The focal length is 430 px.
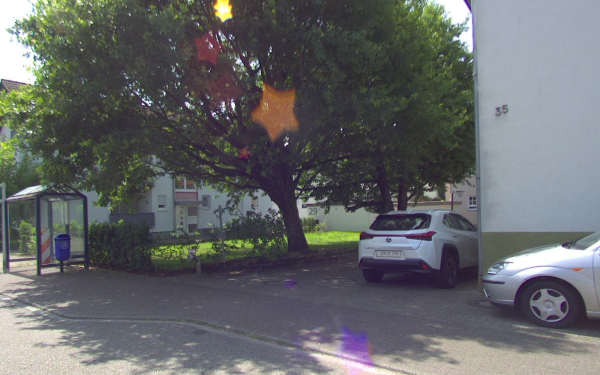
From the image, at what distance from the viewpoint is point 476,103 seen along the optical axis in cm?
806

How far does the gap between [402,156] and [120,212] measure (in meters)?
18.9

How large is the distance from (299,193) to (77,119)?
7.53m

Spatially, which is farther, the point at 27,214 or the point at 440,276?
the point at 27,214

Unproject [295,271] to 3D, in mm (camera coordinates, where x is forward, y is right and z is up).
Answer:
(11891, -122, -2260)

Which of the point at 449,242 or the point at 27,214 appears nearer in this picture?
the point at 449,242

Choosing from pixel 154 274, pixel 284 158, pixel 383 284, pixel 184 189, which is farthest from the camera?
pixel 184 189

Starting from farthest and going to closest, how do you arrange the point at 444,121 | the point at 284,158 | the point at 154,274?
the point at 444,121
the point at 284,158
the point at 154,274

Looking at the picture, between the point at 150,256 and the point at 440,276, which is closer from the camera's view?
the point at 440,276

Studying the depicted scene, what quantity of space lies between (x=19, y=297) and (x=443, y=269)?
8.50m

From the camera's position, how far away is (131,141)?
10.7 meters

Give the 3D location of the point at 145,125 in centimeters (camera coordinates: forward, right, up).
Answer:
(1024, -371, 146)

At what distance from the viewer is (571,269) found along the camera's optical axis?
17.4 feet

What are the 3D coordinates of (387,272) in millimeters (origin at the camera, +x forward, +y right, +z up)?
(8704, 1730, -1640)

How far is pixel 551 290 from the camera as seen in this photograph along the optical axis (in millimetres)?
5437

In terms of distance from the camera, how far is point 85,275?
11.2 metres

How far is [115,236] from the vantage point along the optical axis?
1251 centimetres

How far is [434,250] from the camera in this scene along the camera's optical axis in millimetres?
8030

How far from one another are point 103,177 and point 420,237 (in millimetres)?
10502

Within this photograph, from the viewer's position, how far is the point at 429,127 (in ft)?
51.6

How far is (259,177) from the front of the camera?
1458 cm

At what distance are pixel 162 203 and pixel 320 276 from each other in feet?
67.2

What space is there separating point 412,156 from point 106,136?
12633mm
